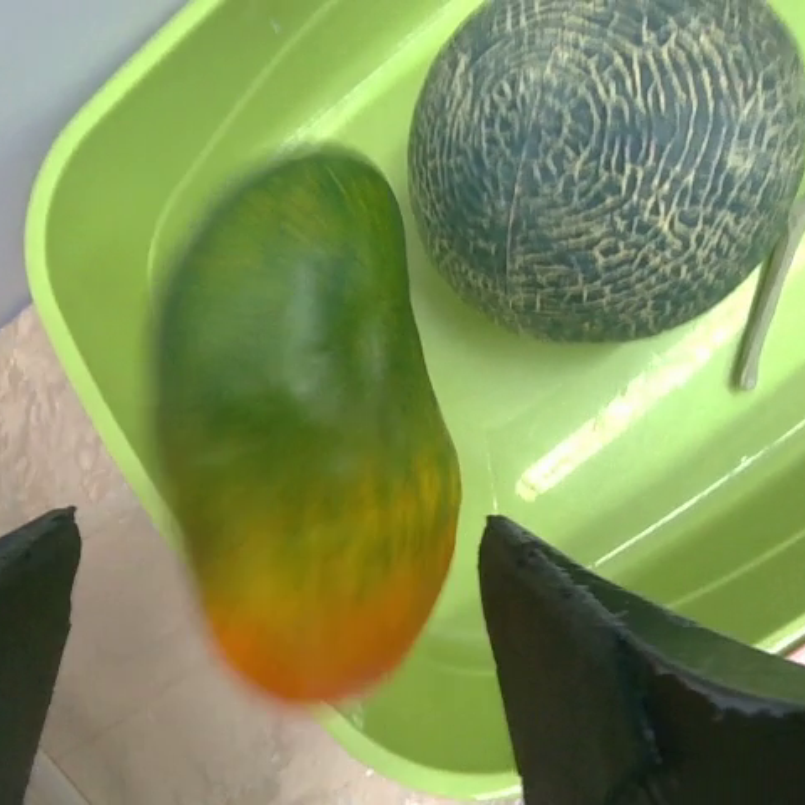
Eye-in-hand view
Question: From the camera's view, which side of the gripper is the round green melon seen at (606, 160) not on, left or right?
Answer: left

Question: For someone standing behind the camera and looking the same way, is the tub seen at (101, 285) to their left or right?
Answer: left

